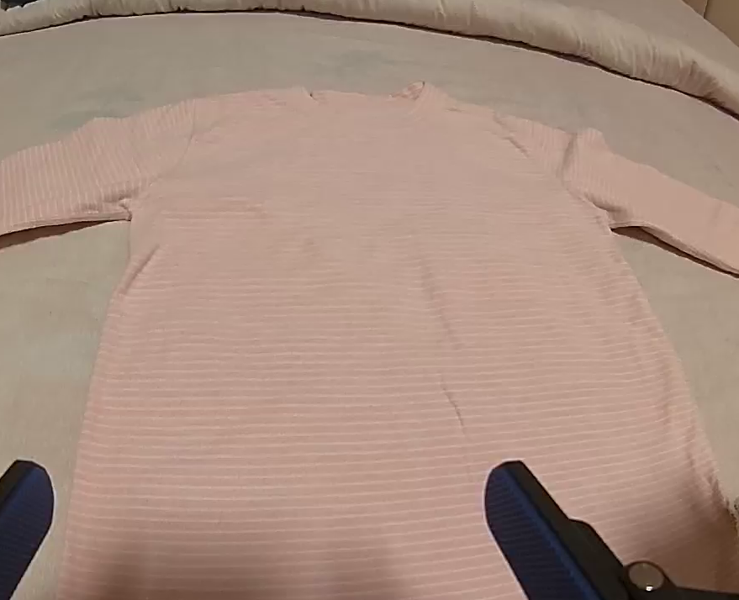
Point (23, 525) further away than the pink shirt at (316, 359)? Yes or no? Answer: No.
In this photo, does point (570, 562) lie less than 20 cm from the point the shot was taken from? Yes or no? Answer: Yes.
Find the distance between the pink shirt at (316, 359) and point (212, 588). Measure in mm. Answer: 124
